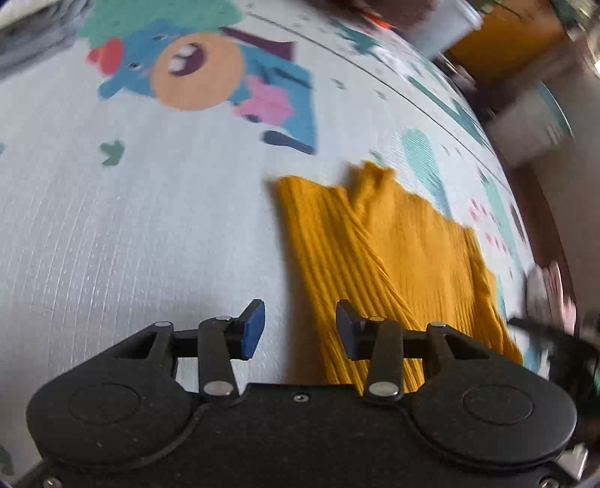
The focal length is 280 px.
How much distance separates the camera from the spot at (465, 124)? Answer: About 792 mm.
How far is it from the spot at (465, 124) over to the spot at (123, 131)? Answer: About 993 mm.
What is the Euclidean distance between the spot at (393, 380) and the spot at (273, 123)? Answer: About 281 mm.
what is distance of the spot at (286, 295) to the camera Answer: About 218 mm.
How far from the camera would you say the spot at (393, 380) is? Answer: About 62 mm.
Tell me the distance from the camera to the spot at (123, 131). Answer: About 190 mm.
